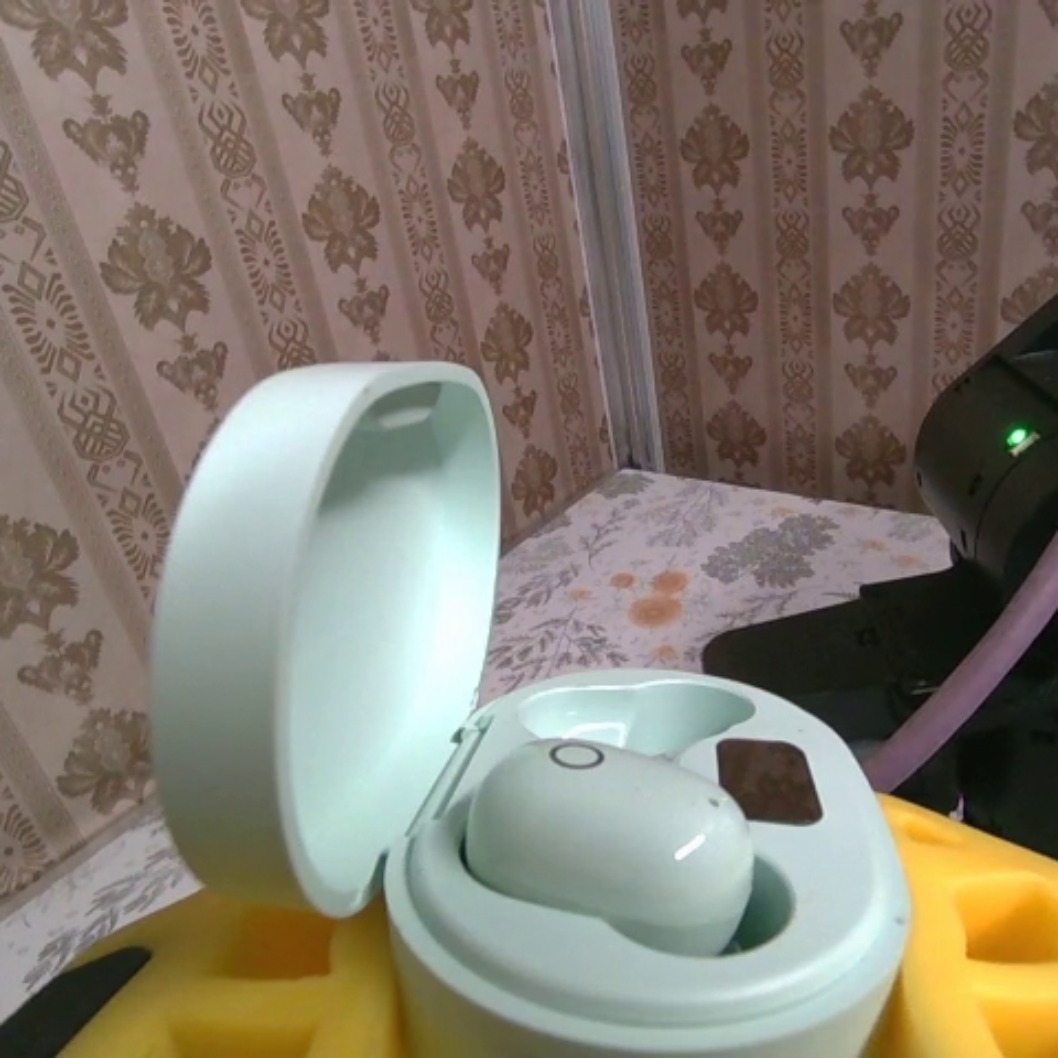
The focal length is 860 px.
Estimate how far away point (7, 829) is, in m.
0.495
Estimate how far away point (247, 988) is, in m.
0.061
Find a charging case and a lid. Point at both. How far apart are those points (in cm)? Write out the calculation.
Charging case: pixel (325, 748), depth ≈ 7.4 cm
Lid: pixel (325, 605), depth ≈ 7.9 cm
Offset in the image plane ≈ 1.2 cm
Depth offset = 7.9 - 7.4 = 0.5 cm
Distance = sqrt(offset in the image plane^2 + depth offset^2) = sqrt(1.2^2 + 0.5^2) = 1.3 cm
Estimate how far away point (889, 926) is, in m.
0.063
